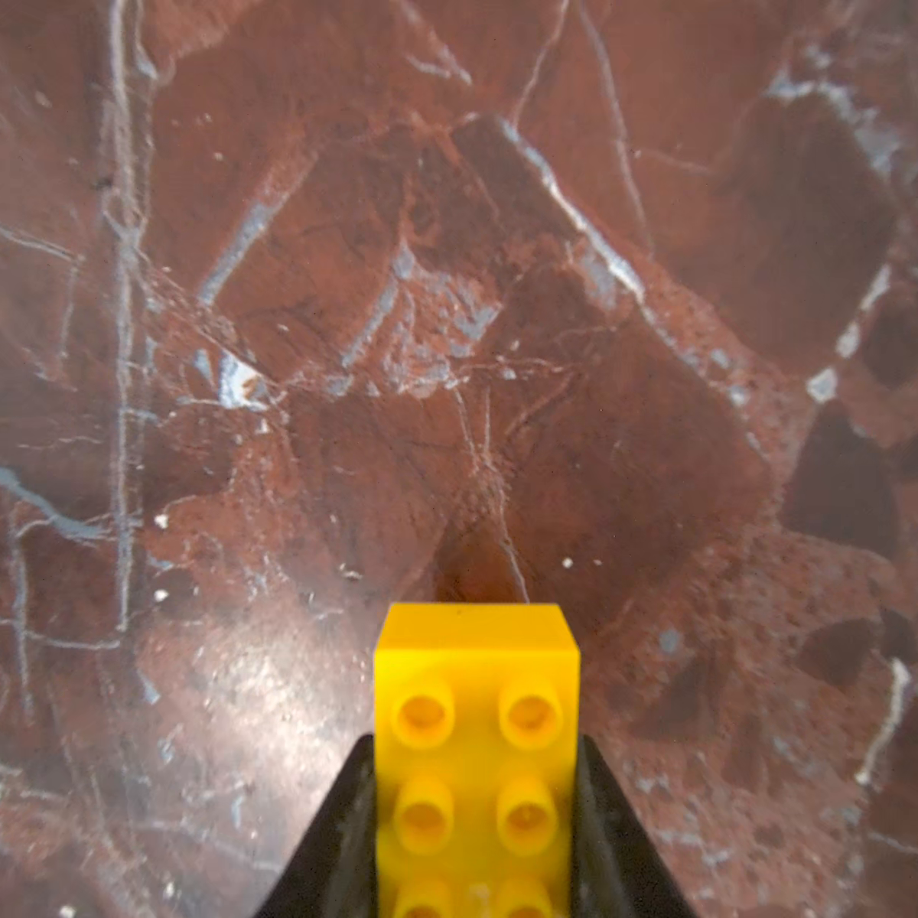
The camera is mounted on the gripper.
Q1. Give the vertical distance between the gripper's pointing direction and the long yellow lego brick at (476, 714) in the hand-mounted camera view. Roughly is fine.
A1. 20 millimeters up

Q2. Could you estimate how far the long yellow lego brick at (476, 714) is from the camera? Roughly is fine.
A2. ~79 millimeters

